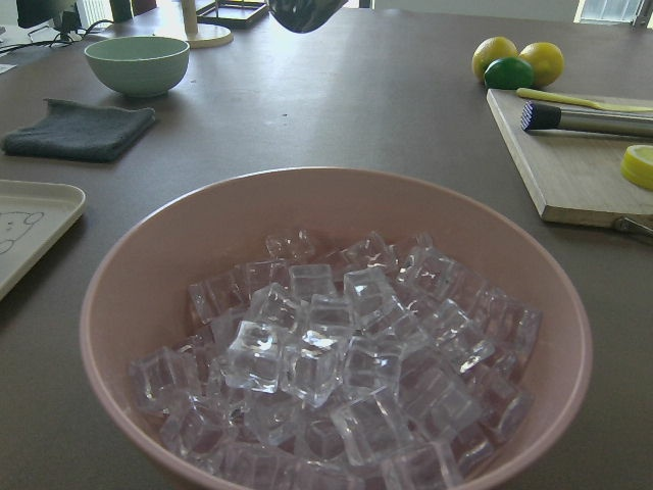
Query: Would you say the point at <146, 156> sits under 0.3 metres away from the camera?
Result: no
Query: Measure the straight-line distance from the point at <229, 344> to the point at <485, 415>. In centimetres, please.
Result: 11.9
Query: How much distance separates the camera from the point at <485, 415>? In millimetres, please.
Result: 199
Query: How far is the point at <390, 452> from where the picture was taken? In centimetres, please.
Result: 18.2
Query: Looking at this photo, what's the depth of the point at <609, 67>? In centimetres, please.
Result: 85.1
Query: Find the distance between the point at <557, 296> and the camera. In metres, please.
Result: 0.219
